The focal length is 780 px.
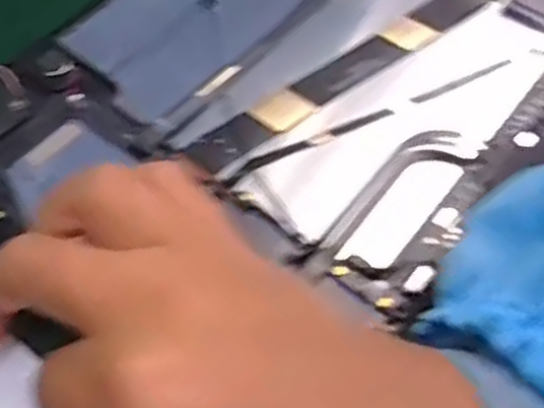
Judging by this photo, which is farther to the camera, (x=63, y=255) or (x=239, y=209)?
(x=239, y=209)

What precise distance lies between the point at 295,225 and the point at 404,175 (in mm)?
43

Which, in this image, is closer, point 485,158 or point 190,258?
point 190,258

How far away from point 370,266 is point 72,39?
4.94 inches

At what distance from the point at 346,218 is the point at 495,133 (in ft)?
0.213

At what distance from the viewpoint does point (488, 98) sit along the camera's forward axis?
0.293m

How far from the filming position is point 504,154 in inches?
10.95

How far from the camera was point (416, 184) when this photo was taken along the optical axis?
0.872 ft

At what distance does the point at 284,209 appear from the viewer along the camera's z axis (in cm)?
25.0

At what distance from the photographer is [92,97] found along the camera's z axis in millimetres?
257

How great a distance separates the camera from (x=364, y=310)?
0.237 metres

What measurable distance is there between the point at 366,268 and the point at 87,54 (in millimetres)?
116

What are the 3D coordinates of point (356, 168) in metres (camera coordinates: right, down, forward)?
(0.025, -0.012, 0.265)

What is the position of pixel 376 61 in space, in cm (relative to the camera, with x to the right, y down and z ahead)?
(3.5, -5.1, 29.2)

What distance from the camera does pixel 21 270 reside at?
0.186 metres

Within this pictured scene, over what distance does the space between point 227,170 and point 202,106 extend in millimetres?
26

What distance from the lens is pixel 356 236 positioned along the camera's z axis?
0.819ft

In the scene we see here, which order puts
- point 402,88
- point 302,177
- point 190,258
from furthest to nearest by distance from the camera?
point 402,88 > point 302,177 > point 190,258

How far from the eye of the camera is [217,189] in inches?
9.69

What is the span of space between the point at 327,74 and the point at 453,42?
5.1cm

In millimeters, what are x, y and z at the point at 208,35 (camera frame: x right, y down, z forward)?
(-24, -62, 287)

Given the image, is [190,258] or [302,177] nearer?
[190,258]

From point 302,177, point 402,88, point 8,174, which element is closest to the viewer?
point 8,174
